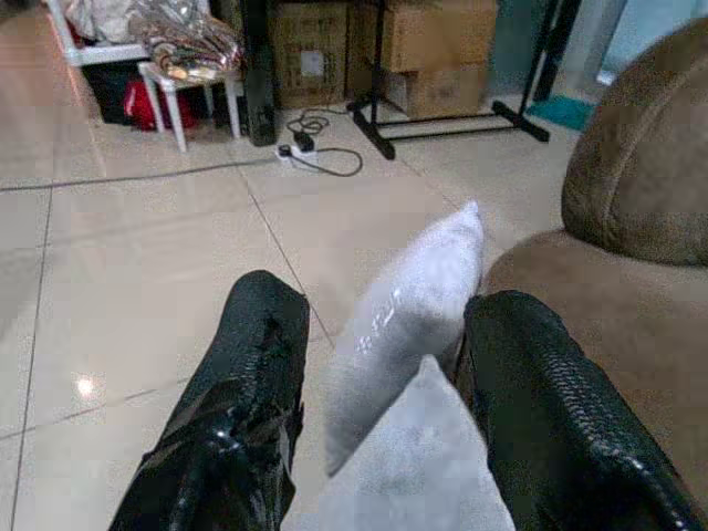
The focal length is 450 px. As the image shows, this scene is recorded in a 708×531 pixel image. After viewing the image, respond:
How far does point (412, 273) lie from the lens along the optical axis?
1.823 feet

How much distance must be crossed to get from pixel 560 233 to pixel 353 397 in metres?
0.38

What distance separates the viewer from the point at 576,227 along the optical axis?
24.34 inches

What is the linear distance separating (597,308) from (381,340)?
250mm

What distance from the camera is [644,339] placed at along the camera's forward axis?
1.472 ft

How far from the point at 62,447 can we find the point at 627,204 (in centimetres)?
96.4

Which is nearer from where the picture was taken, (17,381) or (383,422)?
(383,422)

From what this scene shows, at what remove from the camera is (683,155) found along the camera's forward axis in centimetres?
51.8

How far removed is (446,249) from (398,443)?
25.0 cm

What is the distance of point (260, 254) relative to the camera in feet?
3.81

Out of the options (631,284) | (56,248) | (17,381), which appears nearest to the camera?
(631,284)

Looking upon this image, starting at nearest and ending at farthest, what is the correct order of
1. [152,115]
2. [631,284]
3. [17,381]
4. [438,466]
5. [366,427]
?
[438,466] < [631,284] < [366,427] < [17,381] < [152,115]

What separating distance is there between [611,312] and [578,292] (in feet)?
0.14

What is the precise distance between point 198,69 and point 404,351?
4.097ft

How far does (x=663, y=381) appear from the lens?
410 millimetres

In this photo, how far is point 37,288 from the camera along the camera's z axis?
104.6 cm

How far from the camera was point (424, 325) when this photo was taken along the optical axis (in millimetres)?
509

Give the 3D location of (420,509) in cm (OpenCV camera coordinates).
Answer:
(5.2, 21.0, 38.2)

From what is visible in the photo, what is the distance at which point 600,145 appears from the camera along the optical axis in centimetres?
55.4

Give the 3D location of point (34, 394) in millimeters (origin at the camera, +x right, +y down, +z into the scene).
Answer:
(-618, 253, 855)

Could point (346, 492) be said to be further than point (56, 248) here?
No

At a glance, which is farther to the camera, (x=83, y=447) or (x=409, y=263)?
(x=83, y=447)

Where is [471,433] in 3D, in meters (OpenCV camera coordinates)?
(0.106, 0.161, 0.424)
